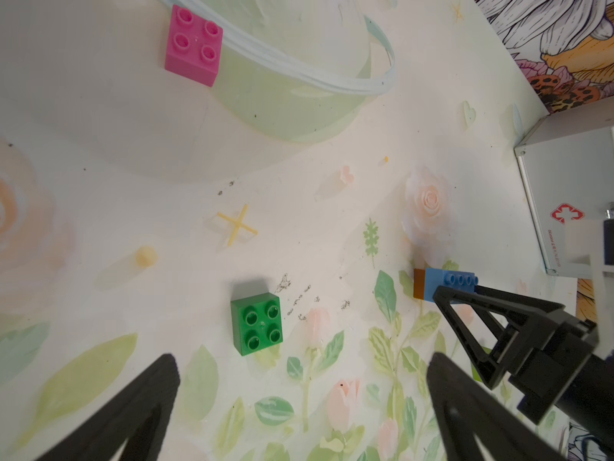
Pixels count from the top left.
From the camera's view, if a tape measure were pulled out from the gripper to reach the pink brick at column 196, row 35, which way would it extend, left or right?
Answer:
left
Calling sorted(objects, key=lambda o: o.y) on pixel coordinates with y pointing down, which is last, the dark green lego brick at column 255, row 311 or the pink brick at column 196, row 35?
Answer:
the dark green lego brick
